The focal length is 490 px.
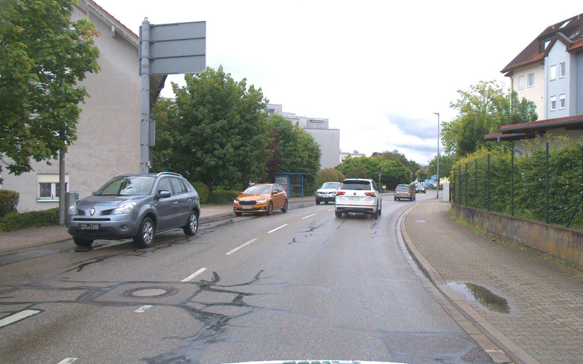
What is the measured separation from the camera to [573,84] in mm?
45328

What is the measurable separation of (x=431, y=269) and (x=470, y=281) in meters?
0.84

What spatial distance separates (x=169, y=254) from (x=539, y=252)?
762 centimetres

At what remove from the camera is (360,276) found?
8.12m

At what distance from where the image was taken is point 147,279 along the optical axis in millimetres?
7485

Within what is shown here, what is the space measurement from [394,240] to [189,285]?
7.51 meters

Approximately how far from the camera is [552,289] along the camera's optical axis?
7016 mm

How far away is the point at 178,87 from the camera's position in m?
35.7

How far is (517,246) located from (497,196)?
2680mm

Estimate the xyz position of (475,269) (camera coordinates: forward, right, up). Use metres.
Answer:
(8.61, 3.15, -1.52)

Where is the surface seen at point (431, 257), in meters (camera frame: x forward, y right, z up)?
(10.03, 2.77, -1.52)

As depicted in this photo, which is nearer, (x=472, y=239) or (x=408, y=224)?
(x=472, y=239)

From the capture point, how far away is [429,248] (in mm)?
11424

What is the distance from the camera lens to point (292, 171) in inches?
1931

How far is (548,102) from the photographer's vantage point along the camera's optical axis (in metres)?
48.0

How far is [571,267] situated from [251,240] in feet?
23.7

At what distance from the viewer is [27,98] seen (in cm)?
1392

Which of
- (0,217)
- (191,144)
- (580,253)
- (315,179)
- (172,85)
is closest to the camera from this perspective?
(580,253)

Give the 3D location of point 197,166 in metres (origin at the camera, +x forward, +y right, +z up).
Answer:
(33.17, -6.71, 0.82)

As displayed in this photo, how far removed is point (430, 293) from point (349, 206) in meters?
13.1

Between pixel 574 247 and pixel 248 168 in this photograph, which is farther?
pixel 248 168

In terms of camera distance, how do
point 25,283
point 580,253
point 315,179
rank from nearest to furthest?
point 25,283 < point 580,253 < point 315,179

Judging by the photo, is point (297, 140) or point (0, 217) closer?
point (0, 217)
